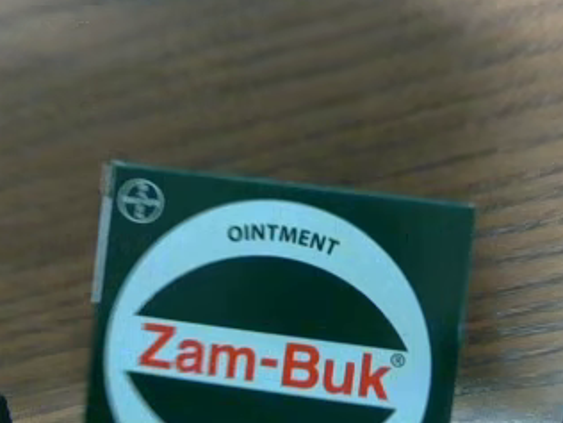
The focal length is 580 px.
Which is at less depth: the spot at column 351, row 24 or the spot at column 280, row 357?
The spot at column 280, row 357
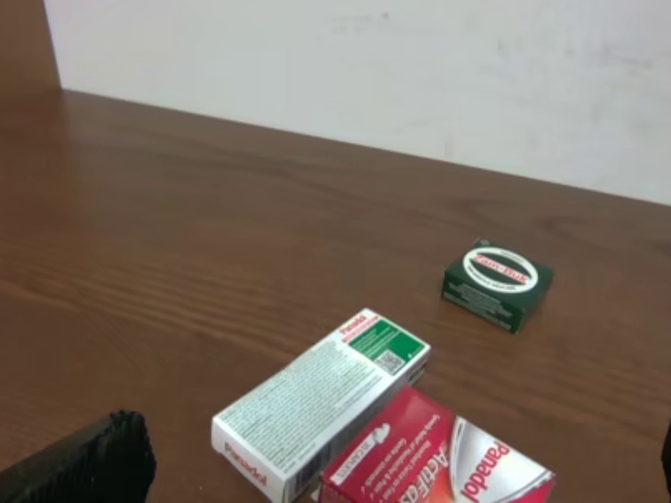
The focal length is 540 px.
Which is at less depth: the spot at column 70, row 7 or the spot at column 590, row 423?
The spot at column 590, row 423
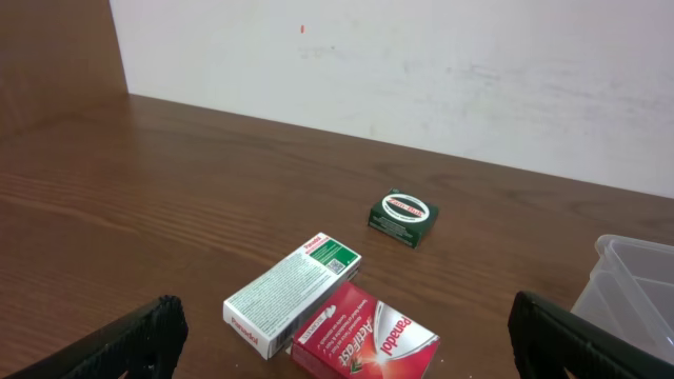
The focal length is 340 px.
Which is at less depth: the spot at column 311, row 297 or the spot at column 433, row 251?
The spot at column 311, row 297
